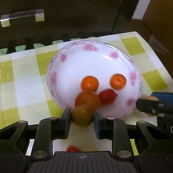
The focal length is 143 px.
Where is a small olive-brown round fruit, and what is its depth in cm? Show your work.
Pixel: (82, 116)
Opposite edges: (82, 105), (82, 127)
Size in the image = 127 − 105 = 22 px
Physical size ≈ 2.3 cm
Depth = focal length × physical size / size in the image = 143 × 2.3 / 22 = 14.9 cm
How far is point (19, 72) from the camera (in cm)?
27.5
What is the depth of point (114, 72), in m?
0.301
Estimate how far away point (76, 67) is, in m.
0.292
